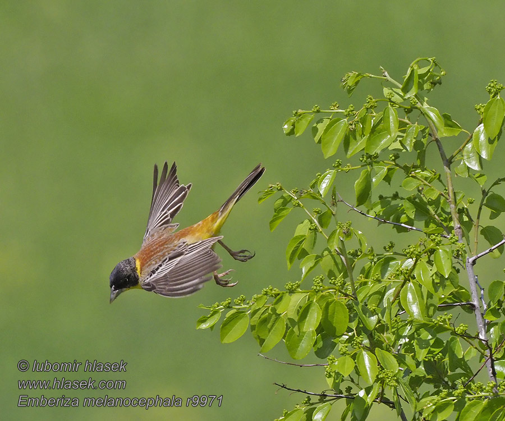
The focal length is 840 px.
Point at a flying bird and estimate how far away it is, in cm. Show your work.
Position in the image: (181, 247)
Opposite edges: (110, 302), (258, 164)
Span in pixels = sqrt((258 - 110)^2 + (302 - 164)^2) = 202 px
Actual span: about 15.8 cm
Depth = focal length * actual span / span in pixels = 840 * 15.8 / 202 = 65.7 cm
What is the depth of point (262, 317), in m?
0.45
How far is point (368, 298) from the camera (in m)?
0.48
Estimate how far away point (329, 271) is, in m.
0.49
